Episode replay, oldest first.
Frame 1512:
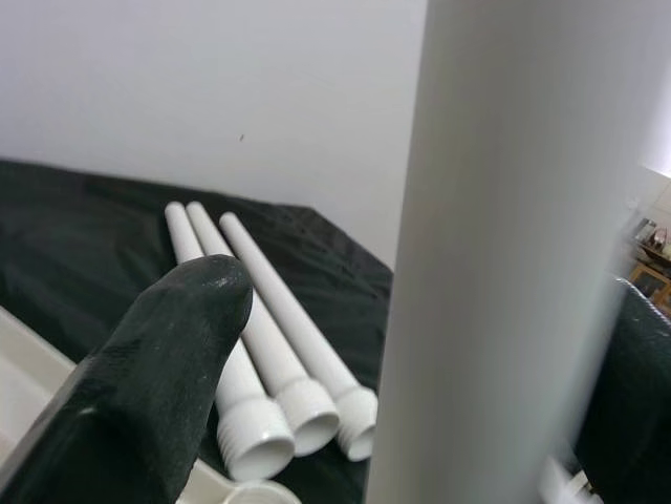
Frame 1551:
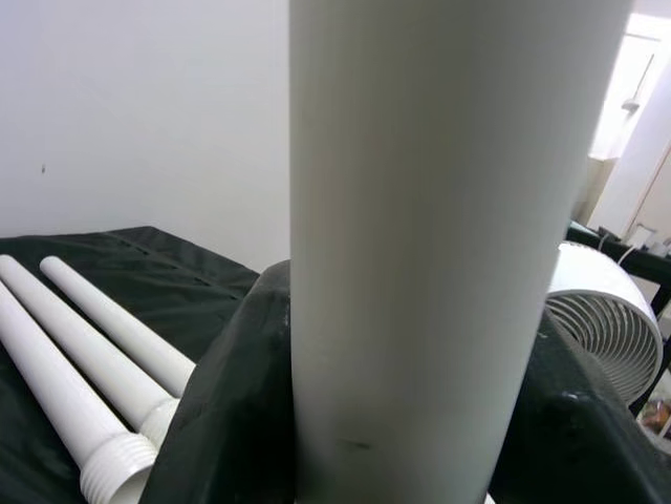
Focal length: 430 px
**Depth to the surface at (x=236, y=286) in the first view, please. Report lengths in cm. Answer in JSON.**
{"result_cm": 8.6}

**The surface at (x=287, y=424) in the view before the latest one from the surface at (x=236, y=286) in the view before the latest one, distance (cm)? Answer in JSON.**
{"result_cm": 27.7}

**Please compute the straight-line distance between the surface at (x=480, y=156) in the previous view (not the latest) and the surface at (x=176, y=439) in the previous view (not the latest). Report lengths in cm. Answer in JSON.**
{"result_cm": 6.5}

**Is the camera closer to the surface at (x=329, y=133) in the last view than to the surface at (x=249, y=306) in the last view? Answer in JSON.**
{"result": true}

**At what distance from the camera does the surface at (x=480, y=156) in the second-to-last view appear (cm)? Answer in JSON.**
{"result_cm": 7.0}

